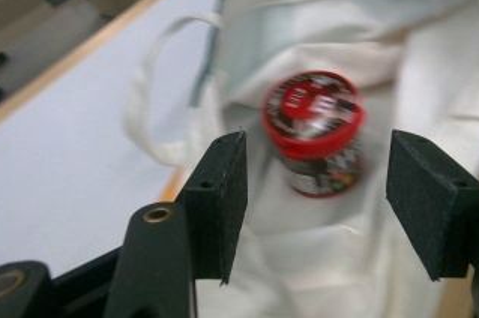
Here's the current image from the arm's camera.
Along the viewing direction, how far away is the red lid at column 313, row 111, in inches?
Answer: Around 8.1 in.
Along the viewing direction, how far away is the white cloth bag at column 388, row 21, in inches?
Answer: Around 10.4 in.
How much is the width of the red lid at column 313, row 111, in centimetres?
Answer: Around 6.1 cm.
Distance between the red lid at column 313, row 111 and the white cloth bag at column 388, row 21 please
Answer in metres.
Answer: Around 0.118 m.
